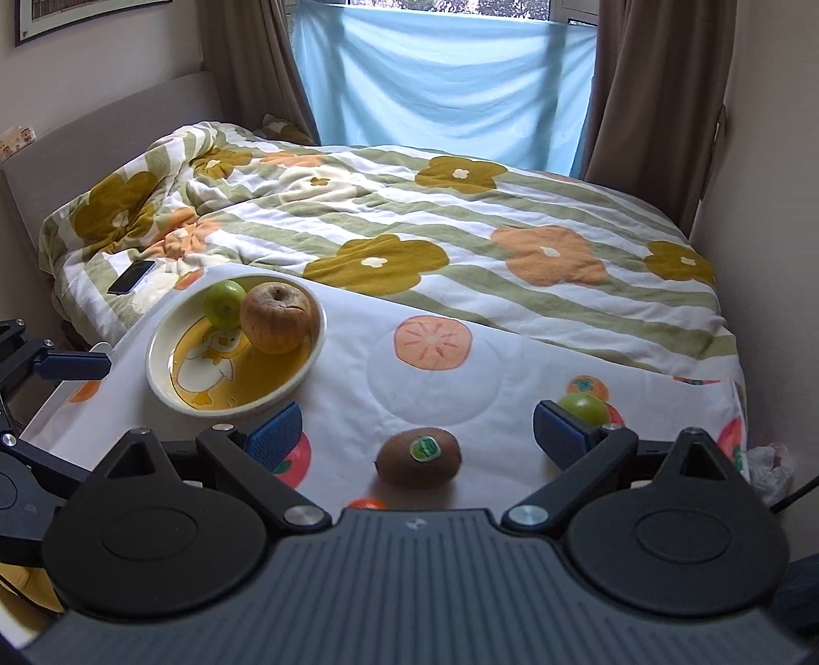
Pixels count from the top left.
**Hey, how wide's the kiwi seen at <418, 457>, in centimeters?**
~6.5 centimeters

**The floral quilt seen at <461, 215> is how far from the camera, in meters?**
~0.972 meters

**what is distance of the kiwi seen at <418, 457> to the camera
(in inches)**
~10.4 inches

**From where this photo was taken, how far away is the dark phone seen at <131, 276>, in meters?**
~0.767 meters

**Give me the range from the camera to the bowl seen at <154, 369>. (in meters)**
~0.318 meters

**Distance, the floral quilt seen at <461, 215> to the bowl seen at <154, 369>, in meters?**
~0.823 meters

